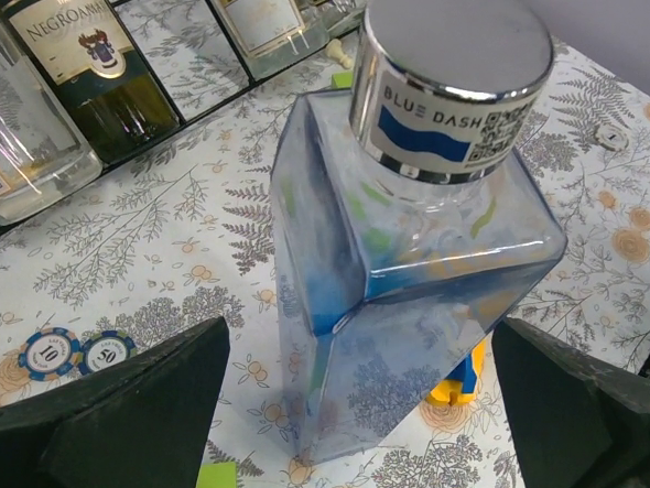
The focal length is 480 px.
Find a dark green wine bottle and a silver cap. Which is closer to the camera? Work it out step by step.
Dark green wine bottle: pixel (77, 43), depth ≈ 34.4 cm
Silver cap: pixel (453, 66), depth ≈ 7.3 cm
Depths: 7.3 < 34.4
Closer: silver cap
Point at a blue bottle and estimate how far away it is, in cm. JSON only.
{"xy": [421, 239], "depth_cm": 9.8}
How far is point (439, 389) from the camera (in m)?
0.35
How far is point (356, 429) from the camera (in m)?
0.24
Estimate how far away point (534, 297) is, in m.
0.42
